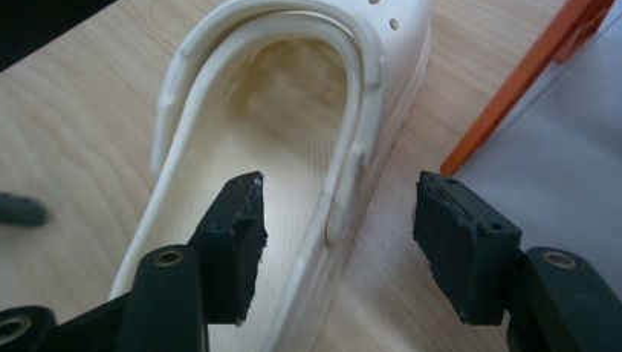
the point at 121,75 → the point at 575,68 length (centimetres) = 31.3
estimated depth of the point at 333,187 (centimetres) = 13.0
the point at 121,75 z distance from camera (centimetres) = 25.7
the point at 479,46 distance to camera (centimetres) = 22.5
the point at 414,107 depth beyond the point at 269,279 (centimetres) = 3.7
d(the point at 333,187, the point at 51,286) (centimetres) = 18.1
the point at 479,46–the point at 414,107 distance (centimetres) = 6.8
